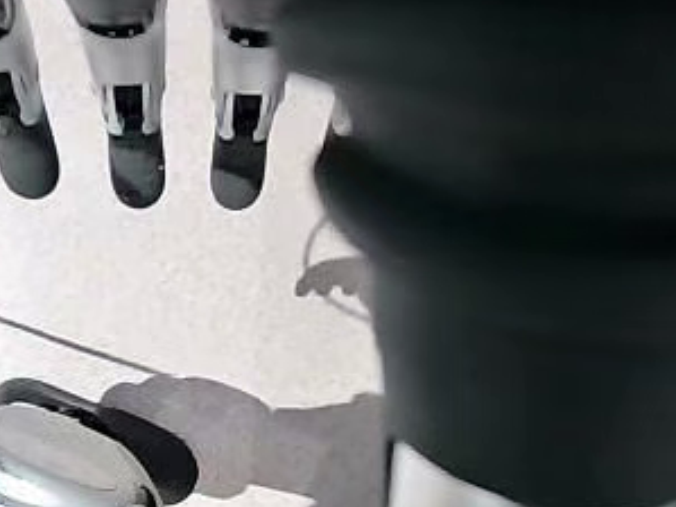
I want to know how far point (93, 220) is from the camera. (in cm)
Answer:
It's about 59.4 centimetres away.
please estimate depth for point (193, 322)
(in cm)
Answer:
Approximately 61.8 centimetres.
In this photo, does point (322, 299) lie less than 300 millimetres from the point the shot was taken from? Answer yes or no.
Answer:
no
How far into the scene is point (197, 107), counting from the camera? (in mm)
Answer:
649 millimetres from the camera.
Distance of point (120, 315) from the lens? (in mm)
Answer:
Around 591 millimetres.
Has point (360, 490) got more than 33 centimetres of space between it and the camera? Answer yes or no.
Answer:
yes
